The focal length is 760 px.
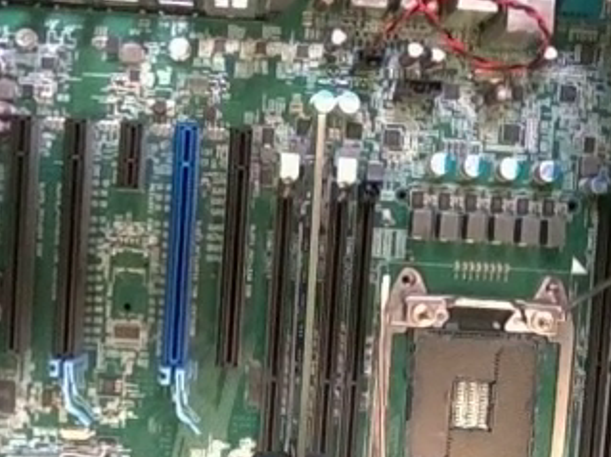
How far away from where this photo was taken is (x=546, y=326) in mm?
296

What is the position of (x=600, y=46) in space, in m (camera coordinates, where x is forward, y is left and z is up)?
(0.303, -0.112, 0.069)

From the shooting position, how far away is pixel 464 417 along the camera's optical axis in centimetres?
29.7

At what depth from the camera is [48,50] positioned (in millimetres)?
280

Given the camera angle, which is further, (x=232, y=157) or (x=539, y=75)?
(x=539, y=75)

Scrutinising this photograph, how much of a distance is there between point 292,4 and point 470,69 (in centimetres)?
7.2

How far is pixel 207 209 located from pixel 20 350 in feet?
0.288

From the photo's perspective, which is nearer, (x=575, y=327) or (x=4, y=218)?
(x=4, y=218)

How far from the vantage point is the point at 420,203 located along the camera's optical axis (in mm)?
295

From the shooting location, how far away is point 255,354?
0.948ft

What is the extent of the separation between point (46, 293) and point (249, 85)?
4.38 inches

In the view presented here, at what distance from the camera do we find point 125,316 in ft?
0.930

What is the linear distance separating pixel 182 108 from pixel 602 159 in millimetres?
162

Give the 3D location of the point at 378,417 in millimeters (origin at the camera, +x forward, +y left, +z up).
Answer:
(293, -28, -74)

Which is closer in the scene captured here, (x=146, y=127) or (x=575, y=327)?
(x=146, y=127)

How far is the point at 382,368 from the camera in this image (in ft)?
0.950

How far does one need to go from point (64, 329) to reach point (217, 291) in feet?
0.194

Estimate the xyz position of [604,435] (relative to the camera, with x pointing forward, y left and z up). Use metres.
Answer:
(0.304, -0.117, -0.082)

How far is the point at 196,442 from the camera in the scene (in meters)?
0.286

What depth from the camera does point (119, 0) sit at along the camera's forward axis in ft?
0.917

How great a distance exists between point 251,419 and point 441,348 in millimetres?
78
